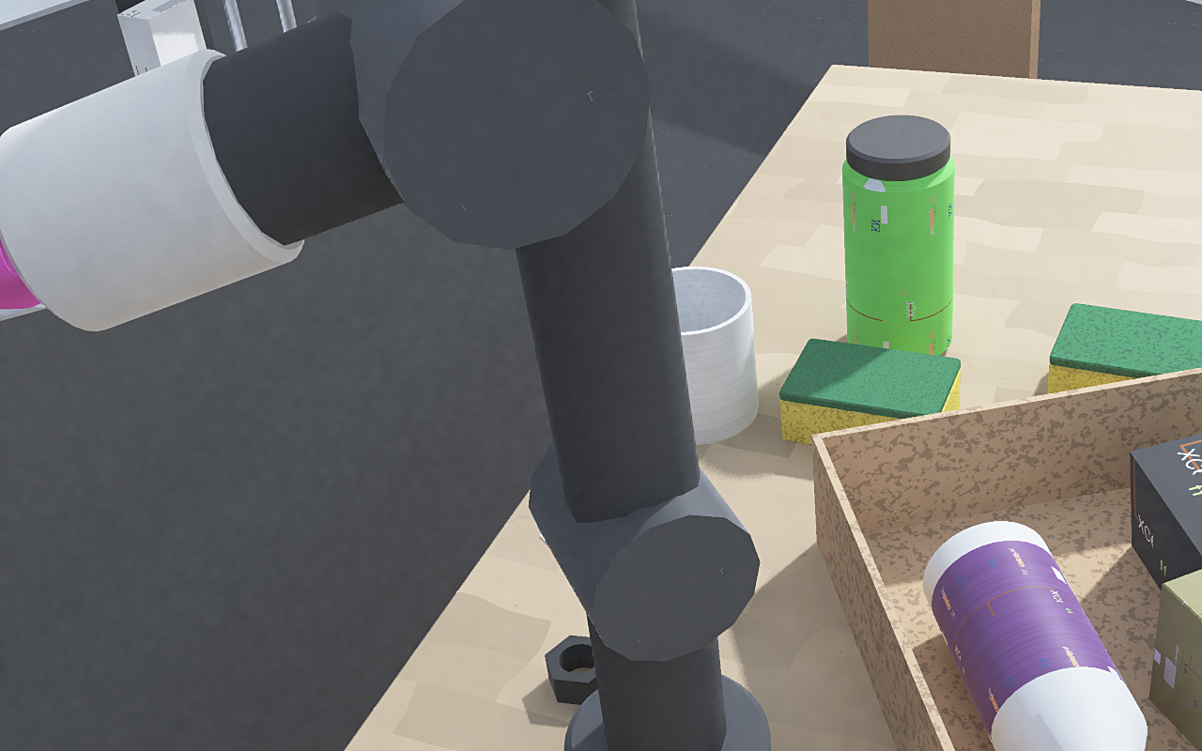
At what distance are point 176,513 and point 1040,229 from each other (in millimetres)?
628

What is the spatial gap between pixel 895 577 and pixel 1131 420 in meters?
0.157

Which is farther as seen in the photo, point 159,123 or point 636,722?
point 636,722

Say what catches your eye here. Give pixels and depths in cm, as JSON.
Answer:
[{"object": "jar", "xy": [899, 234], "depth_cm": 97.5}, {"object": "sponge", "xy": [863, 388], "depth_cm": 96.0}]

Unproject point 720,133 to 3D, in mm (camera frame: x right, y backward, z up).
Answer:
(237, -3197, 478)

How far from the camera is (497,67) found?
0.410 m

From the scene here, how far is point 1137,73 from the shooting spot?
10.534ft

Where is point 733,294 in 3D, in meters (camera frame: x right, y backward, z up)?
(0.082, -1.001, 0.050)

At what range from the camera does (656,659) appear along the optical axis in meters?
0.671

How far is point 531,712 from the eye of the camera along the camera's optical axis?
82.4cm

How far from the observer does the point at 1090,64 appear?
128.71 inches

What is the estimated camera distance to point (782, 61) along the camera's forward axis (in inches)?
135.70

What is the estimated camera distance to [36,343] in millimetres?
866

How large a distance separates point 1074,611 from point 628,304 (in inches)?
11.79

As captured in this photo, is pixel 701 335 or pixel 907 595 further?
pixel 701 335

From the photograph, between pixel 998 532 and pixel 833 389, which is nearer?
pixel 998 532

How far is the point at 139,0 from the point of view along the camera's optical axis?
9.609ft

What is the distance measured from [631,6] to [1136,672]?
450mm
